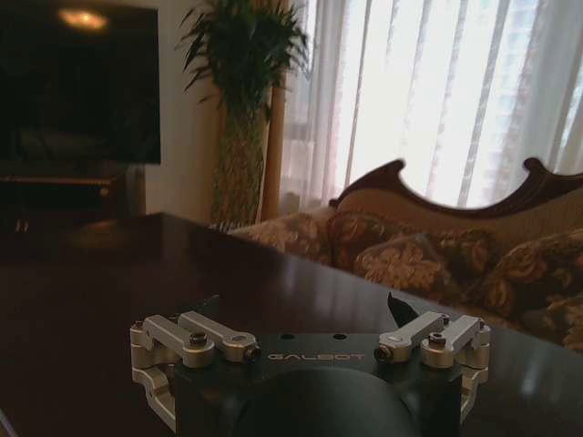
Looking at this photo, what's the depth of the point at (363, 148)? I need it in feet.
8.0 ft
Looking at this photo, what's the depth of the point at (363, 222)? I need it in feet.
5.3 ft
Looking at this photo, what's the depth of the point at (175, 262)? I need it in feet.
1.9 ft
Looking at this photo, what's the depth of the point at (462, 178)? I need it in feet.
6.9 ft
